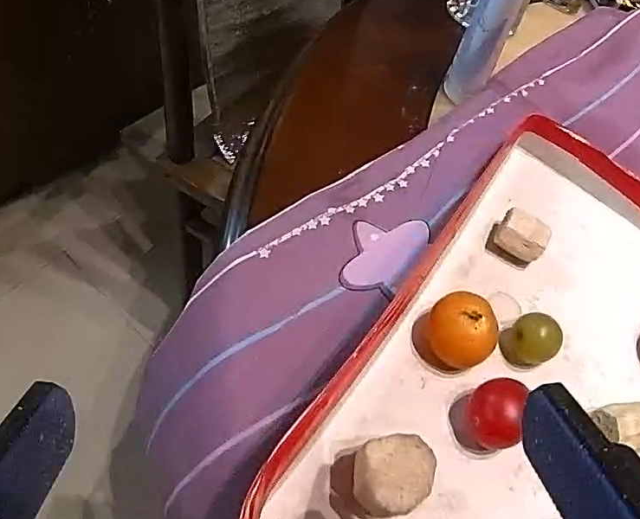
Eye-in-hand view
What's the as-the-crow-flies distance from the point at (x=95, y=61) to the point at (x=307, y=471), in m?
Roughly 1.061 metres
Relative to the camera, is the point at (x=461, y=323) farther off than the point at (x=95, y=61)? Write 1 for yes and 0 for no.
0
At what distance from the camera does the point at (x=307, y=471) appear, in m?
Roughly 0.210 metres
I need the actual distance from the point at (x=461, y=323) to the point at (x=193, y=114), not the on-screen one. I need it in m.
Roughly 0.507 metres
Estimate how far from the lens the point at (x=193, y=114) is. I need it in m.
Roughly 0.635 metres
